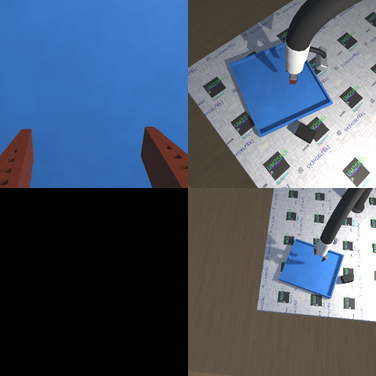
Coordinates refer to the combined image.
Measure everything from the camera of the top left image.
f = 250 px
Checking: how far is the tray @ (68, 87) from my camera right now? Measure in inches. Around 6.4in.
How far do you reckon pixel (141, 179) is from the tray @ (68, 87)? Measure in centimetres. Around 10.1cm.
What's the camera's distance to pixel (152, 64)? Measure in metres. Around 0.163m.
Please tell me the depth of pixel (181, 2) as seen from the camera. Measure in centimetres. Around 14.8cm.
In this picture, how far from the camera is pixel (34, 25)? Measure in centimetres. Around 14.3cm.
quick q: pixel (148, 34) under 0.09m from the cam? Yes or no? No.
